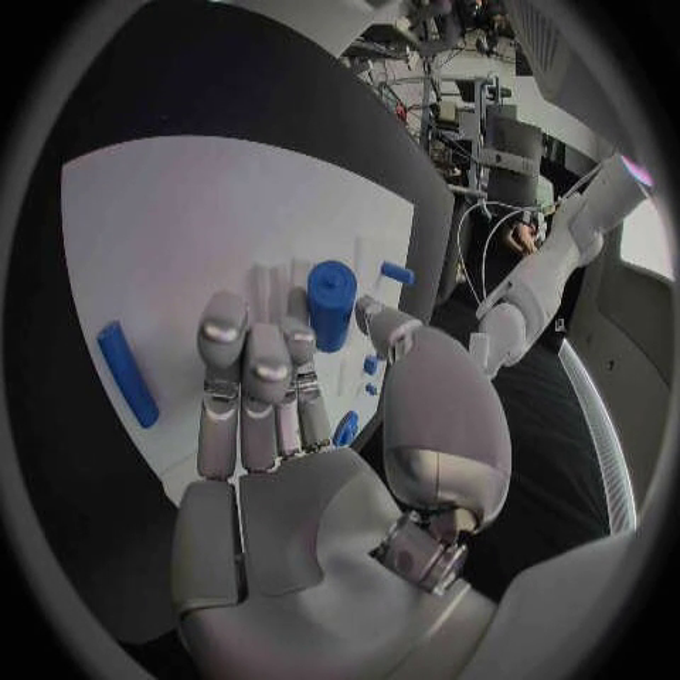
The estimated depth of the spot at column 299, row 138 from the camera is 0.111 m.
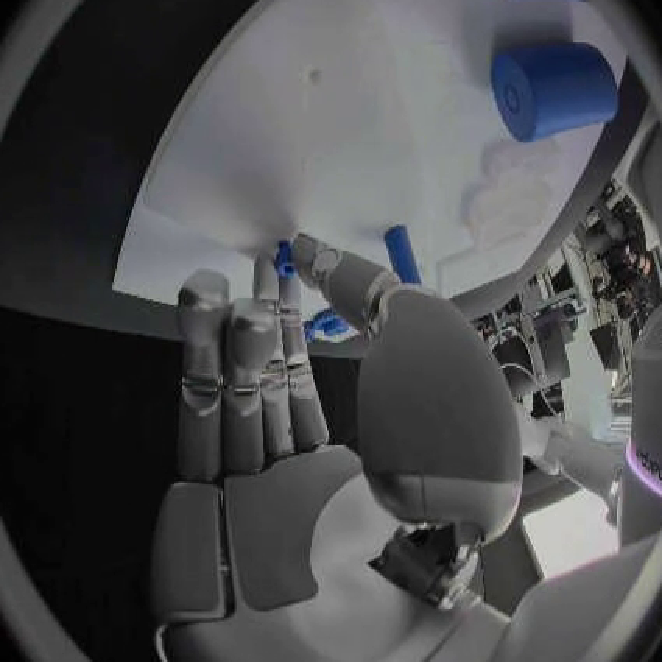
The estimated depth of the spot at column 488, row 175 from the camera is 0.105 m.
